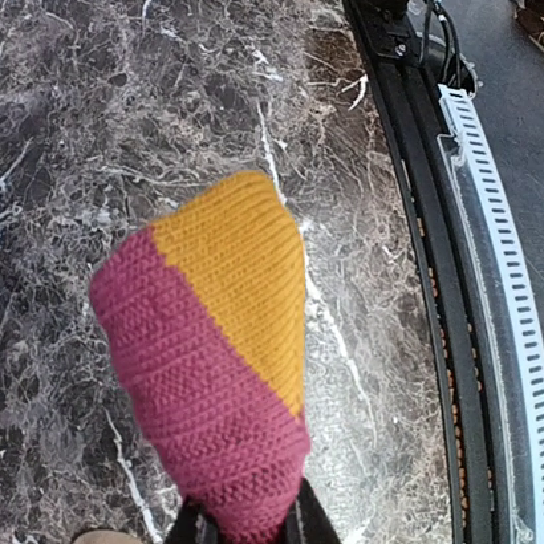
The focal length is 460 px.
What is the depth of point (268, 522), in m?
0.07
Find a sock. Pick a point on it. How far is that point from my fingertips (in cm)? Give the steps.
Where the fingertips would meet: at (252, 498), depth ≈ 9.2 cm
Sock: at (197, 300), depth ≈ 7.8 cm
Forward = object depth − fingertip depth = 7.8 − 9.2 = -1.4 cm
Right of the fingertips ≈ -1.0 cm
Down from the fingertips ≈ -4.7 cm
Total distance = √(forward² + right² + down²) = √((-1.4)² + (-1.0)² + (-4.7)²) = 5.0 cm
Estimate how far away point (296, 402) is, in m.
0.08
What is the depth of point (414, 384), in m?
0.32
